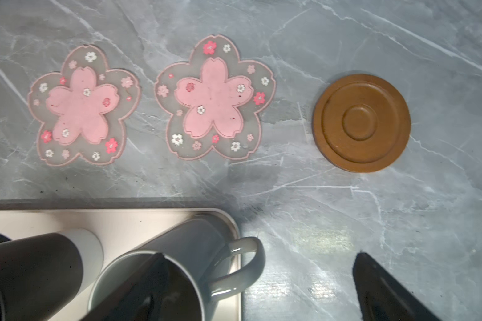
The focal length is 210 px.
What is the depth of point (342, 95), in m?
0.246
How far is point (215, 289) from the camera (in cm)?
14.3
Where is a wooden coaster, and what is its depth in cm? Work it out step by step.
Pixel: (362, 116)
Edge pixels: (312, 123), (410, 123)
Size in the image = 410 - 312 = 98 px
True size ≈ 11.0 cm
Distance = focal length * true size / size in the image = 210 * 11.0 / 98 = 23.6 cm
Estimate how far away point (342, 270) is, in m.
0.237
